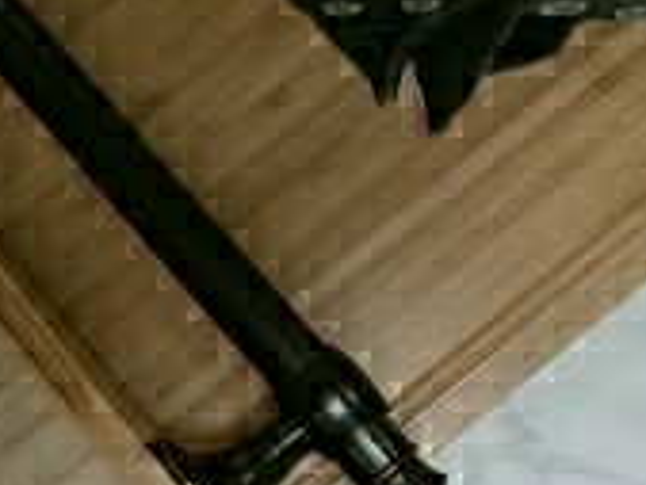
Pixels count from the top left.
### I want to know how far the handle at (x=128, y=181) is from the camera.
37.5 cm.

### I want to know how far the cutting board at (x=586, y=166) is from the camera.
45.6 cm.

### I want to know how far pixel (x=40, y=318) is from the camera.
35.2 cm.

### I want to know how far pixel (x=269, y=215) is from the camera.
44.8 cm.

